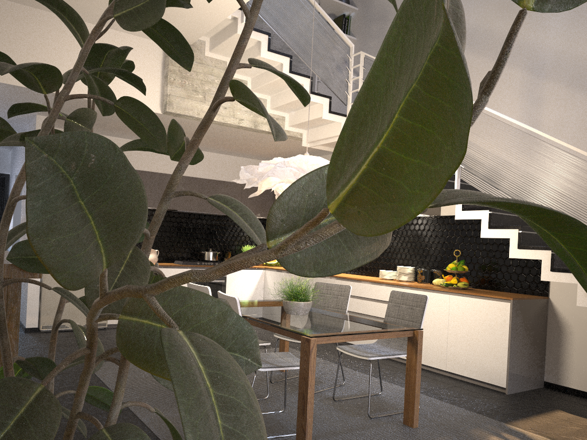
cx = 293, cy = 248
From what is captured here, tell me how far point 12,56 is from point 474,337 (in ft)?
17.6

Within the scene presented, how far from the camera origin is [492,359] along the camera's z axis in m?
4.78

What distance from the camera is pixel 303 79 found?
229 inches

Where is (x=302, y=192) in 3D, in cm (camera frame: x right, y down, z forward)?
(1, -5, 48)

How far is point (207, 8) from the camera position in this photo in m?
4.99

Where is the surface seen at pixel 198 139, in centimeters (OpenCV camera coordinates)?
(-15, -17, 79)

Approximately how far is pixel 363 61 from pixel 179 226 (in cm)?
385

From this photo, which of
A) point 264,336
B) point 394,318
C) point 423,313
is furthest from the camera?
point 264,336

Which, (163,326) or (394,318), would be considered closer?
(163,326)

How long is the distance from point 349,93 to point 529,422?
4.09 meters

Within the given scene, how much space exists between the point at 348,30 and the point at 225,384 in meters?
8.03

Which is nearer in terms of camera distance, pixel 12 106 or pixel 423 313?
pixel 12 106

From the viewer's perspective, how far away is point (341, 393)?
4.37 meters

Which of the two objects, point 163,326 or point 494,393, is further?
point 494,393

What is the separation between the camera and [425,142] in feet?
1.05

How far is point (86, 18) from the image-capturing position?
5366mm

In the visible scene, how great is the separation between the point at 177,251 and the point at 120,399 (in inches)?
290

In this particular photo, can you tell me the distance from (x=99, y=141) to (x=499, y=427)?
399 centimetres

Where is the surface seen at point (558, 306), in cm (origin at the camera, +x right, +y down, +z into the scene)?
(256, 56, 491)

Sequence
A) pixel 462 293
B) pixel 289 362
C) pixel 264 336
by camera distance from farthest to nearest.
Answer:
pixel 264 336
pixel 462 293
pixel 289 362

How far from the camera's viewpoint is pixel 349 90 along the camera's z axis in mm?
6160

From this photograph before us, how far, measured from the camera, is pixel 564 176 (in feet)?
13.0

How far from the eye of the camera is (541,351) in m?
4.93
